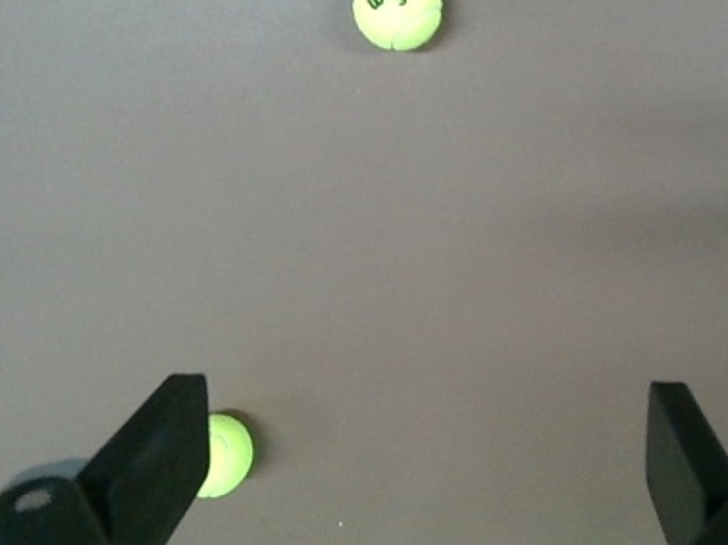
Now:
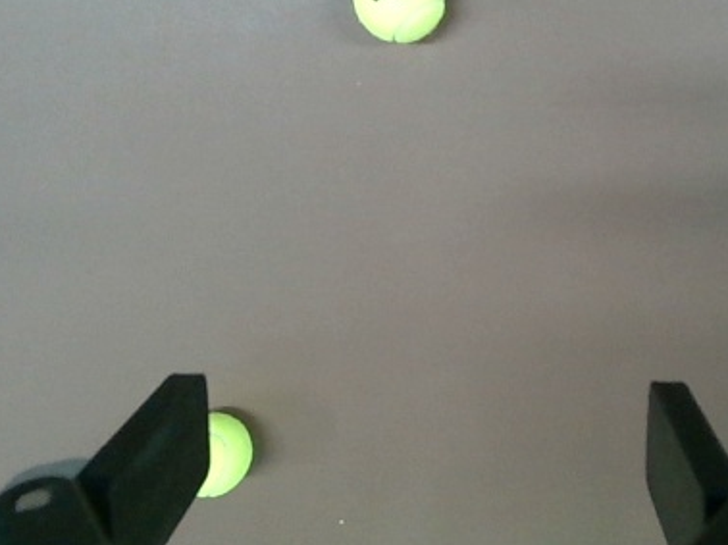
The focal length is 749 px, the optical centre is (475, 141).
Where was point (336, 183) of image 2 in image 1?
[335, 188]
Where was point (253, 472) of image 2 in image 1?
[253, 474]
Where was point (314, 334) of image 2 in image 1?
[314, 336]
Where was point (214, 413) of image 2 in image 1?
[215, 414]
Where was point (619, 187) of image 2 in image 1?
[611, 191]
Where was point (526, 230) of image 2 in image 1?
[521, 233]
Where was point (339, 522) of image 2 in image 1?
[338, 524]
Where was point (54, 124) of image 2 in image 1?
[62, 130]
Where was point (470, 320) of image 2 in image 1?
[467, 322]
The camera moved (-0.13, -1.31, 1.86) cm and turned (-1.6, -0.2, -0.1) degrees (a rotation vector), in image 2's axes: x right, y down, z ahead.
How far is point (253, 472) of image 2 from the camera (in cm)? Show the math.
In image 1: (253, 474)
Lens distortion: small
With the camera's turn undone = (253, 474) rotated by (1.6, 0.2, 0.1) degrees = (258, 449)
Parallax in y = 449 - 472 = -23 px
Pixels from centre = 449 - 141 = 308 px
Depth = (focal length * move down - pixels from centre * move ahead) / parallax = (749 * (-1.31) - 308 * 1.86) / (-23) = (-981.19 - 572.88) / (-23) = -1554.07 / (-23) = 67.6 cm
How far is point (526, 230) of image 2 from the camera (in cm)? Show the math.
In image 1: (521, 233)
Lens distortion: small
With the camera's turn undone = (521, 233) rotated by (1.6, 0.2, 0.1) degrees = (523, 212)
Parallax in y = 212 - 230 = -18 px
Pixels from centre = 212 - 141 = 71 px
Depth = (focal length * move down - pixels from centre * move ahead) / parallax = (749 * (-1.31) - 71 * 1.86) / (-18) = (-981.19 - 132.06) / (-18) = -1113.25 / (-18) = 61.8 cm
